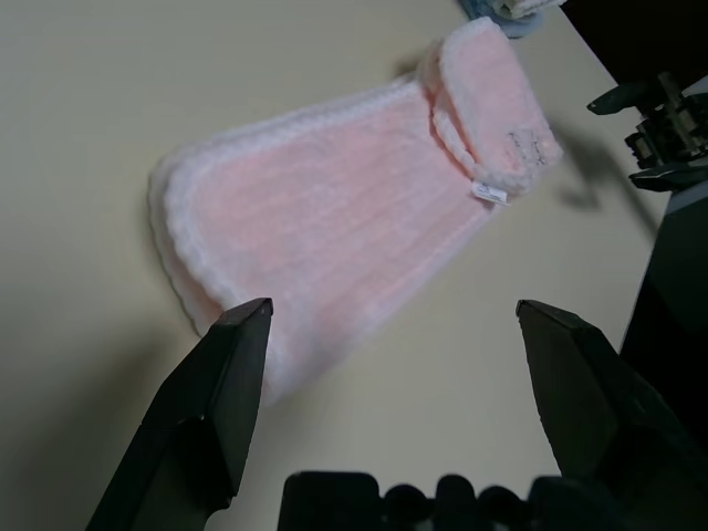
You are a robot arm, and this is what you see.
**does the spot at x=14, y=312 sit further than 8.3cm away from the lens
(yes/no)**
yes

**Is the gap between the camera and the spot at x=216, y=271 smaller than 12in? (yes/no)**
yes

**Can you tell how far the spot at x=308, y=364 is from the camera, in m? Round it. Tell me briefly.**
The spot at x=308, y=364 sits 0.19m from the camera.

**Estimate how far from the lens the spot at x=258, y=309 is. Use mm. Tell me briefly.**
The spot at x=258, y=309 has a depth from the camera of 115mm.

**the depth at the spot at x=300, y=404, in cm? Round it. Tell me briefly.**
The camera sees the spot at x=300, y=404 at a depth of 19cm.

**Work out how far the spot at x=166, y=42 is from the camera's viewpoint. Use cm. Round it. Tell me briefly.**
Measured from the camera, the spot at x=166, y=42 is 22cm away.

